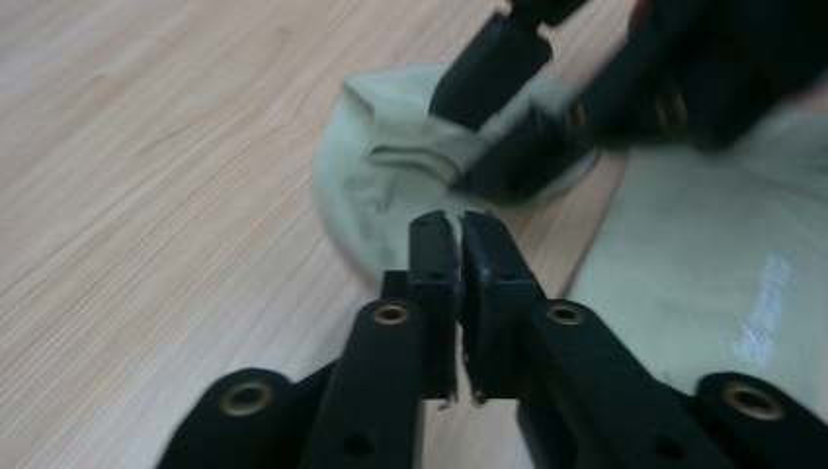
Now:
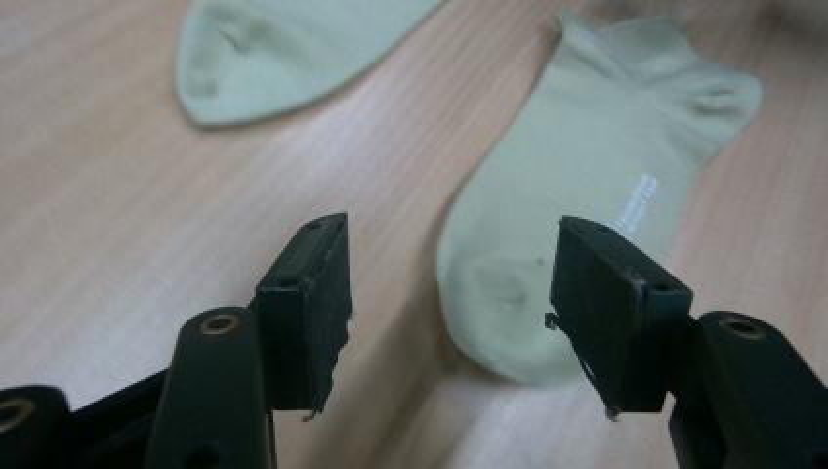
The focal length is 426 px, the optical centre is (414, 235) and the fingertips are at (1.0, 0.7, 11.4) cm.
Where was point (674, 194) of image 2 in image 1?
[812, 277]
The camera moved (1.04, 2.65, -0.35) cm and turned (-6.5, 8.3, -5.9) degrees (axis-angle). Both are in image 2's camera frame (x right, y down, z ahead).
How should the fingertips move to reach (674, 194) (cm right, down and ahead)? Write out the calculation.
Same point in image 1: (812, 277)
Lens distortion: small
With the camera's turn undone = (812, 277) rotated by (6.5, -8.3, 5.9) degrees = (704, 260)
Parallax in y = 260 - 194 = 66 px
Pixels from centre = 260 - 235 = 25 px
Depth = (focal length * move down - pixels from centre * move ahead) / parallax = (426 * 2.65 - 25 * (-0.35)) / 66 = (1128.9 - (-8.75)) / 66 = 1137.65 / 66 = 17.2 cm
Right of the camera = (x - centre x) * depth / focal length = (674 - 414) * 17.2 / 426 = 10.5 cm
Down from the camera = (y - centre y) * depth / focal length = (194 - 235) * 17.2 / 426 = -1.7 cm
Offset = (right, down, depth) - fingertips = (10.5, -1.7, 17.2) - (1.0, 0.7, 11.4) = (9.5, -2.4, 5.8) cm
Is that point where the fingertips would close? no
